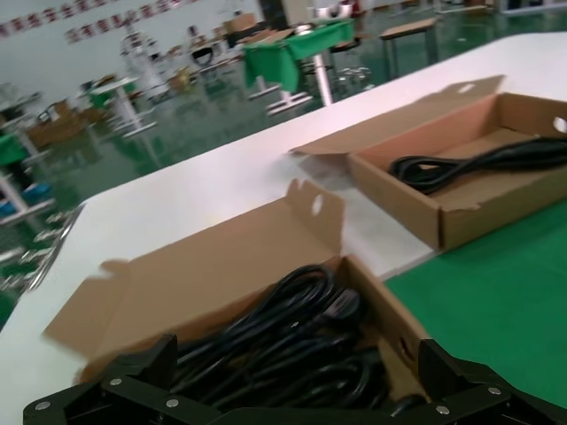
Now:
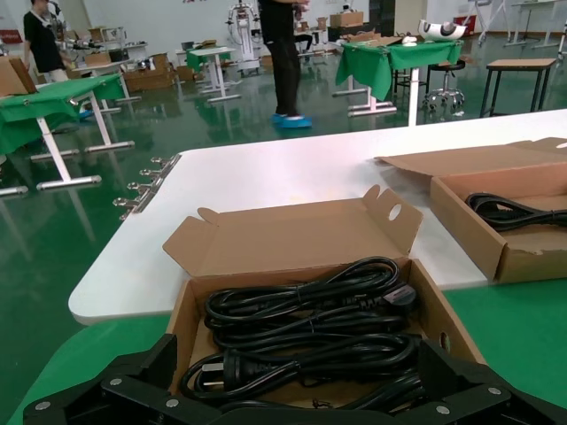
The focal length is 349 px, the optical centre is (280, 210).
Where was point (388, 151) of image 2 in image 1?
[302, 140]
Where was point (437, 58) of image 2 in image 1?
[333, 40]
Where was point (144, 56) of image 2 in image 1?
[42, 107]
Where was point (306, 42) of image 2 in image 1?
[208, 55]
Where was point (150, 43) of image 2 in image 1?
[46, 93]
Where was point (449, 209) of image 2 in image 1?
[374, 184]
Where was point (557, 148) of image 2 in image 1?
[460, 93]
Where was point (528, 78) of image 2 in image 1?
[418, 40]
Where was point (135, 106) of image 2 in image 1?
[49, 161]
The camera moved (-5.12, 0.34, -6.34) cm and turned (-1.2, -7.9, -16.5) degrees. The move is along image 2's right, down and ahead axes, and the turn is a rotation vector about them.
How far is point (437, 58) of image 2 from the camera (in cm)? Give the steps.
Match in image 1: (333, 40)
Lens distortion: small
Without the rotation = (333, 40) rotated by (1.2, 7.9, 16.5) degrees = (434, 54)
Parallax in y = 54 - 58 = -4 px, too small to triangulate
Depth ≈ 272.4 cm
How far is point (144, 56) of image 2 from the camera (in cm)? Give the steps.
Match in image 1: (42, 107)
Lens distortion: small
Without the rotation = (42, 107) rotated by (1.2, 7.9, 16.5) degrees = (141, 54)
Parallax in x = 141 - 144 = -3 px, too small to triangulate
Depth ≈ 631.3 cm
